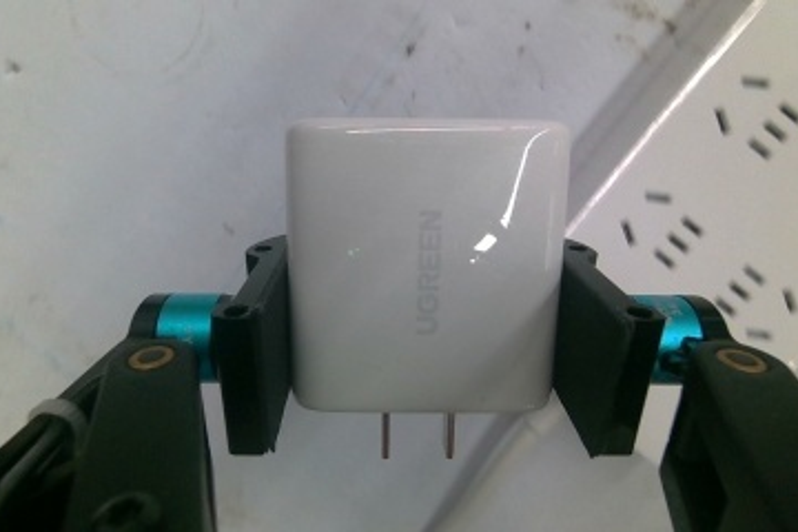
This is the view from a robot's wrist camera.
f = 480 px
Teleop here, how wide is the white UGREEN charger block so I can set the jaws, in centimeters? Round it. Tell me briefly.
5 centimeters
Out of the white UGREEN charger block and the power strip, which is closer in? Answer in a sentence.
It looks like the white UGREEN charger block is nearer.
